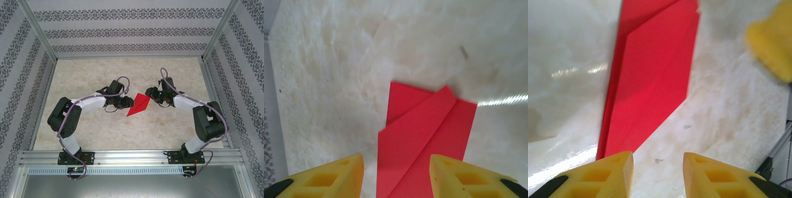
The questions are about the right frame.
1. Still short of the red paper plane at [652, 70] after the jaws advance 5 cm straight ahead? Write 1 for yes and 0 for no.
1
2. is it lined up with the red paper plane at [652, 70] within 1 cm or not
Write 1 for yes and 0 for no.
0
